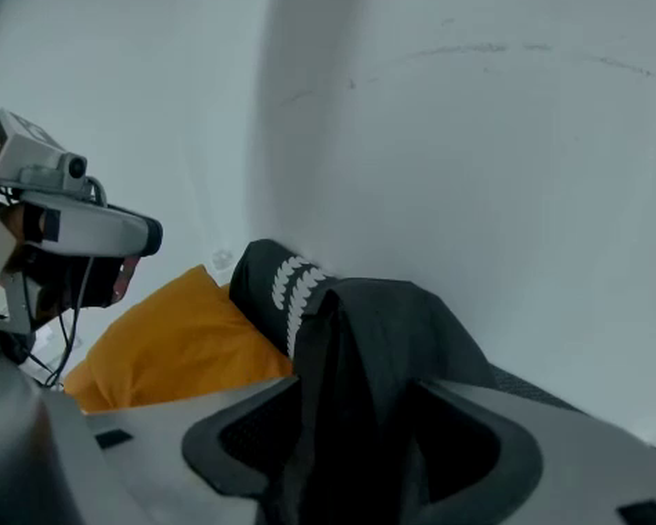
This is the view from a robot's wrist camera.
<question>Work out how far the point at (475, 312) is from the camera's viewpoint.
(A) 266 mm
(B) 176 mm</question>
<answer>(B)</answer>
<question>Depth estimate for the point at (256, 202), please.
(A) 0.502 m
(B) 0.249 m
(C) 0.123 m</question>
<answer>(A)</answer>
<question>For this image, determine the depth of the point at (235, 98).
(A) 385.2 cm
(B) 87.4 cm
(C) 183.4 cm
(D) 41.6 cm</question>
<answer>(D)</answer>
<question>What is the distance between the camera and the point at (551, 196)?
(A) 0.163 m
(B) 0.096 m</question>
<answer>(B)</answer>
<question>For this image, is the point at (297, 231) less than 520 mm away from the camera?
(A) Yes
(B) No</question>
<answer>(A)</answer>
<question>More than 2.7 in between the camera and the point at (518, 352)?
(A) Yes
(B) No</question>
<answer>(A)</answer>
